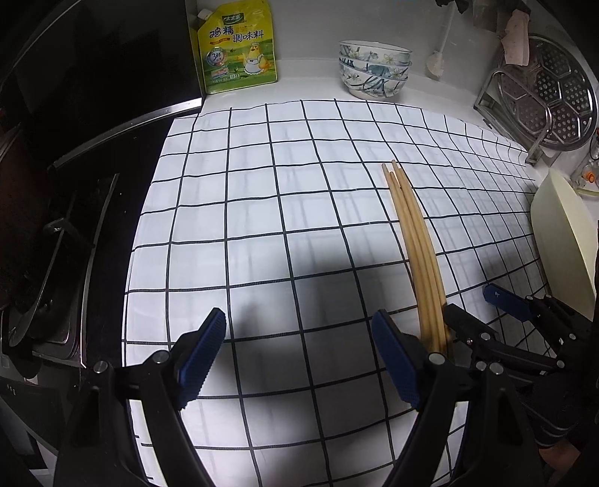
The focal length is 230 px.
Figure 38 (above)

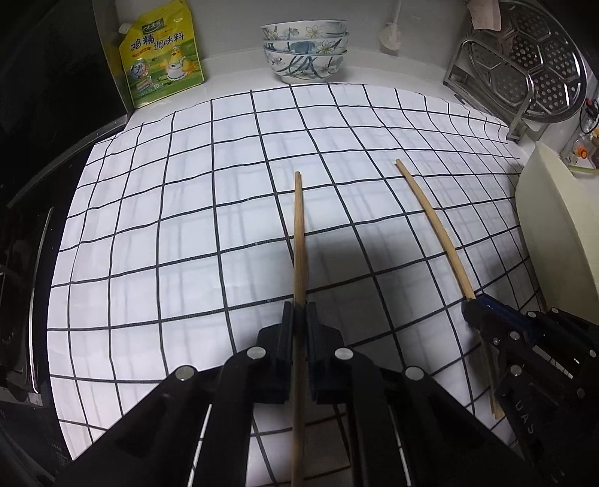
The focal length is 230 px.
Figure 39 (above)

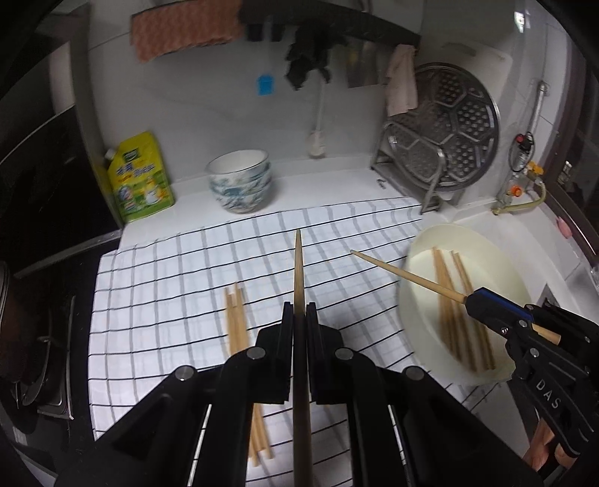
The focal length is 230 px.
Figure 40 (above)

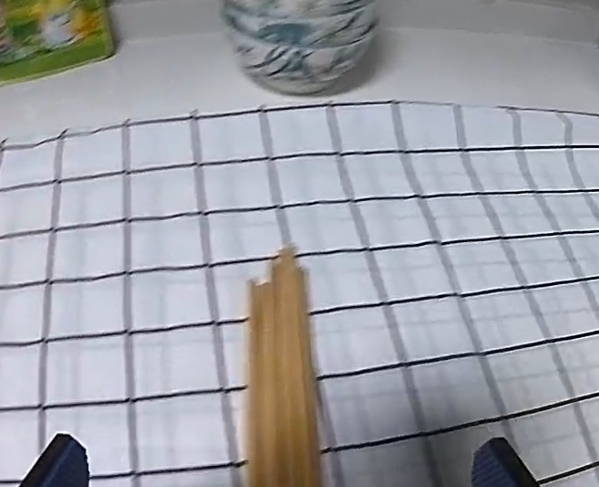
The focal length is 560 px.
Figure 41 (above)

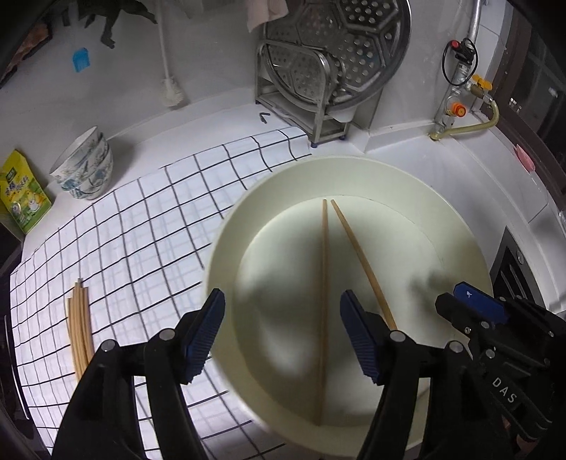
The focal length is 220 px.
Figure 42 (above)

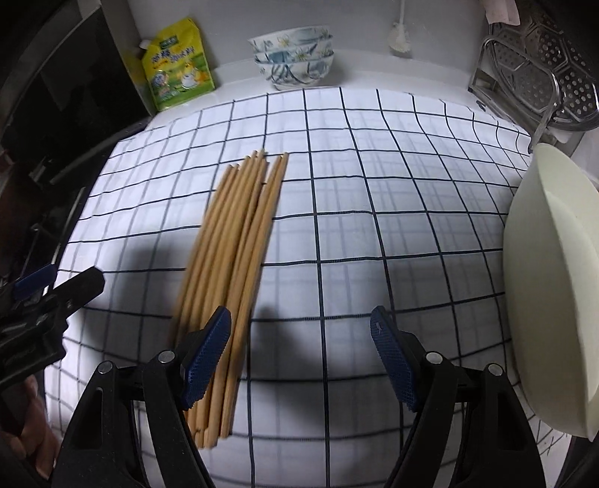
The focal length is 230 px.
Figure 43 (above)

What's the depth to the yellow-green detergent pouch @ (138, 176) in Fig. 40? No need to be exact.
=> The yellow-green detergent pouch @ (138, 176) in Fig. 40 sits about 0.37 m away.
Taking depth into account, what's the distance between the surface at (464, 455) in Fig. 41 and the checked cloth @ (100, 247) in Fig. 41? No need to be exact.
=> Best guess: 0.23 m.
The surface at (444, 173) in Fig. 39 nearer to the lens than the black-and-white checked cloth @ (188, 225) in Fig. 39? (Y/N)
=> N.
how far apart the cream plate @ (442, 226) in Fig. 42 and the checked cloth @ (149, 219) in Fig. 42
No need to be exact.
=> My estimate is 0.39 m.
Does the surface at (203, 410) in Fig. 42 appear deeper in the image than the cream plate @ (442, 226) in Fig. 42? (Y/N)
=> N.
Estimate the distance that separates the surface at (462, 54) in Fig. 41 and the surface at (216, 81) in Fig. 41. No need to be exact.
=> About 0.24 m.
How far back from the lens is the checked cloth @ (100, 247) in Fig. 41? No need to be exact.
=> Approximately 0.32 m.
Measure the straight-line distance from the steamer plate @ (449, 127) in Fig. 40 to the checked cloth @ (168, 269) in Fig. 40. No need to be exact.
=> ~0.61 m
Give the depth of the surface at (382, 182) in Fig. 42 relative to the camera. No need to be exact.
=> Depth: 0.24 m.
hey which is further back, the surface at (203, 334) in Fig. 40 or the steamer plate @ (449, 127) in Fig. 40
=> The steamer plate @ (449, 127) in Fig. 40.
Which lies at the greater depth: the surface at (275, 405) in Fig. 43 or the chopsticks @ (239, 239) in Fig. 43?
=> The chopsticks @ (239, 239) in Fig. 43 is the more distant one.
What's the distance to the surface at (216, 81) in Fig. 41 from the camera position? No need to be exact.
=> 0.44 m.
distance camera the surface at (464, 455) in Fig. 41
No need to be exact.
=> Roughly 0.25 m.
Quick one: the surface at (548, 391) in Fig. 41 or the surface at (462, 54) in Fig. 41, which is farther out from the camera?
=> The farther one is the surface at (462, 54) in Fig. 41.
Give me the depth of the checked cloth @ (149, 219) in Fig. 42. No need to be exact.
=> Depth: 0.26 m.
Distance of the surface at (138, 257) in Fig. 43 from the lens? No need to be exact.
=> It's 0.17 m away.
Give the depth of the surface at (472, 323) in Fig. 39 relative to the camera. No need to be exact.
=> The depth is 0.12 m.
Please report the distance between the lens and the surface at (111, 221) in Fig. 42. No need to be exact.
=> The surface at (111, 221) in Fig. 42 sits about 0.25 m away.
